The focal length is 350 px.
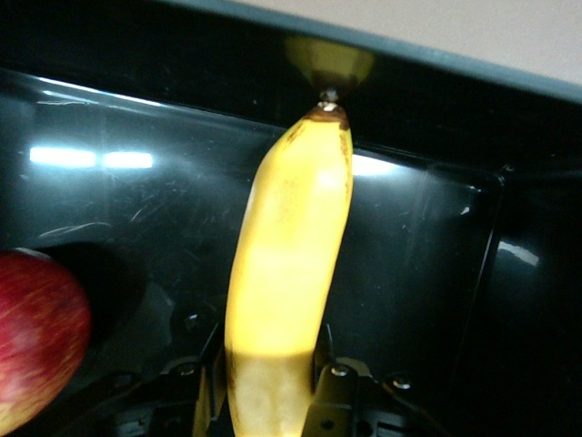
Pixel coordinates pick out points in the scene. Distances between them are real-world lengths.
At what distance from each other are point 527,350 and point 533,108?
0.12 metres

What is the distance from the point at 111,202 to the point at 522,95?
17.5 centimetres

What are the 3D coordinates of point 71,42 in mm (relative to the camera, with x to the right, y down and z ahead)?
(-75, -61, 118)

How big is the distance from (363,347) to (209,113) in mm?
148

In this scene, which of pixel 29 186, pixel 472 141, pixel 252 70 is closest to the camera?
pixel 252 70

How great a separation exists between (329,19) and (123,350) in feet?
0.66

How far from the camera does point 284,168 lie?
4.60 inches

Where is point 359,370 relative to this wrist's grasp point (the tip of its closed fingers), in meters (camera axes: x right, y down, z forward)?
(0.034, -0.010, -0.040)

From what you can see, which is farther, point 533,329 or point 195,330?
point 195,330

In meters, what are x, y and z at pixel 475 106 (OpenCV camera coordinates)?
(0.054, -0.034, 0.103)

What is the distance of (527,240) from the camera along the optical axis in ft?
0.55

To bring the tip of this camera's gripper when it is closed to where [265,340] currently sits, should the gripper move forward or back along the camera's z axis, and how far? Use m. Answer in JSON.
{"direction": "back", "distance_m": 0.038}

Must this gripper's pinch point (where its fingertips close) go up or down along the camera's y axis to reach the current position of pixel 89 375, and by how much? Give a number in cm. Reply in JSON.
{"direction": "down", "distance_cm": 2.0}

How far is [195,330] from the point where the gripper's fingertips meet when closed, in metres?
0.05

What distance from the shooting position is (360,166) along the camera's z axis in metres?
0.18

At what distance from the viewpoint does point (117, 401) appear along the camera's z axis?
0.10 metres

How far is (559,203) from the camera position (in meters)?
0.15

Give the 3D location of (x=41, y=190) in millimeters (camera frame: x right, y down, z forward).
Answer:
(-126, -16, 174)

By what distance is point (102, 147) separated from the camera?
17.3 centimetres

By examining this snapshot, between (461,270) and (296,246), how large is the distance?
4.64 inches

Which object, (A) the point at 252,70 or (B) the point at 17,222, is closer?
(A) the point at 252,70

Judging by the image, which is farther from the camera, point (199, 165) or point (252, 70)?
point (199, 165)

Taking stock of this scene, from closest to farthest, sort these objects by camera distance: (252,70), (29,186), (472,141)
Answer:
(252,70) < (472,141) < (29,186)

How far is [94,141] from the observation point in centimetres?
17.2

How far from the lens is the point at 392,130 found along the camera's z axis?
0.15 metres

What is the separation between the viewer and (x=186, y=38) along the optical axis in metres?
0.10

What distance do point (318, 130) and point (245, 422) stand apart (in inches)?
4.41
